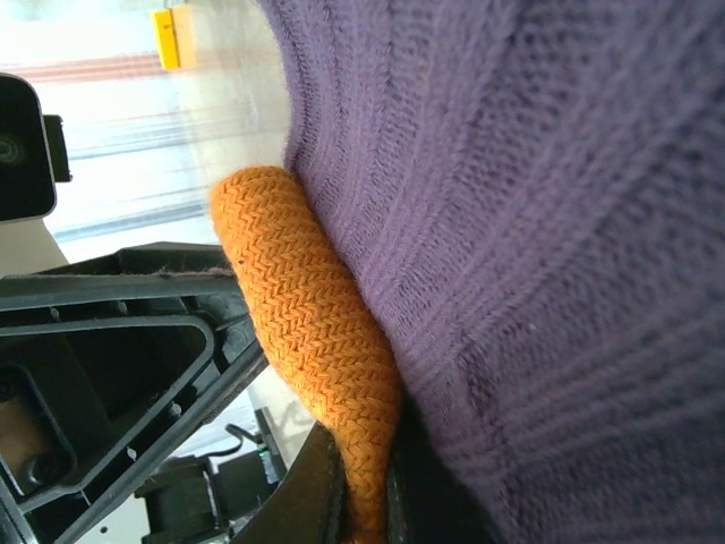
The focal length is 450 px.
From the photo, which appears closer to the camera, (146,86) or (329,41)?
(329,41)

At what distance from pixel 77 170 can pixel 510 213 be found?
0.763 metres

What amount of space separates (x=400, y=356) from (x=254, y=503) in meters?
0.462

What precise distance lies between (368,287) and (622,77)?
5.2 centimetres

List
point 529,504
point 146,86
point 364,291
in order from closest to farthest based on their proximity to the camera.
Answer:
point 529,504, point 364,291, point 146,86

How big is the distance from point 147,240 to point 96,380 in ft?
2.149

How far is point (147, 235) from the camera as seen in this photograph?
0.710 meters

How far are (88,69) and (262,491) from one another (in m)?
0.622

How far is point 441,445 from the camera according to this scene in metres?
0.072

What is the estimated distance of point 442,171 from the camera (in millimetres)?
58

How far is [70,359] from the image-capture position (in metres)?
0.115

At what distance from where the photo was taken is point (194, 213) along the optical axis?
2.388 ft

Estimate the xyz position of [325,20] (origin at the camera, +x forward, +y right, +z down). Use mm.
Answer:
(73, -6, -41)

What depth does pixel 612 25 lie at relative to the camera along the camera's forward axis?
0.036m

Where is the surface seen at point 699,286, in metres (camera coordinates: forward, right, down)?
(0.036, 0.027, 0.001)

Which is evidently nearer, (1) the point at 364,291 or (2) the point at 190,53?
(1) the point at 364,291

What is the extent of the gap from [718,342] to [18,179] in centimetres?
17.5

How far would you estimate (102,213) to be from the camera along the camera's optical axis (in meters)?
0.681

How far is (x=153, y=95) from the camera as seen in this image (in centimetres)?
67.6

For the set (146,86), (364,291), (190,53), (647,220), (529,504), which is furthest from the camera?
(146,86)

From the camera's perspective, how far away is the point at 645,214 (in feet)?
0.125

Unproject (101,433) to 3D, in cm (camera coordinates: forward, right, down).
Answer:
(11.6, -6.8, 4.3)

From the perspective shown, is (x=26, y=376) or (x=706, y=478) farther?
(x=26, y=376)
